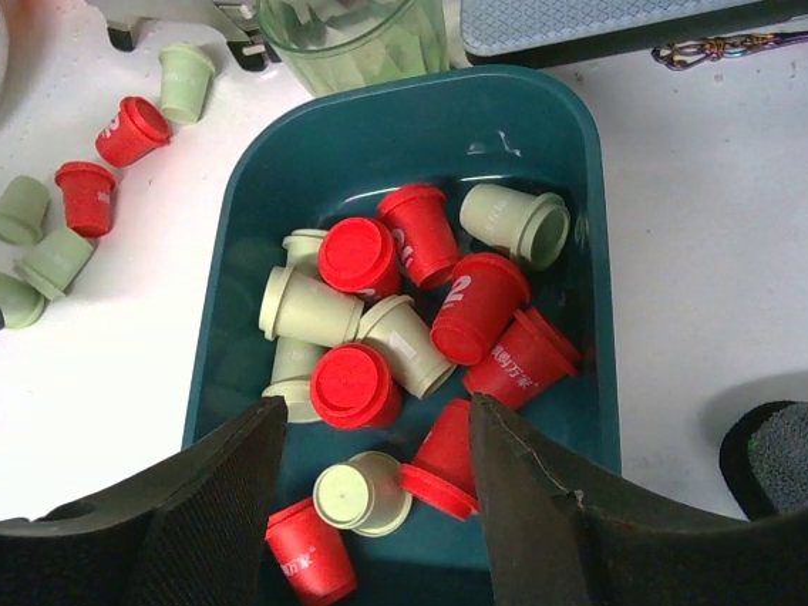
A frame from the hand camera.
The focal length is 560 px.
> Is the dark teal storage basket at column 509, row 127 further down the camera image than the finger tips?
No.
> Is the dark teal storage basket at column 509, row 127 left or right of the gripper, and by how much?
From here, 6.6 centimetres to the right.
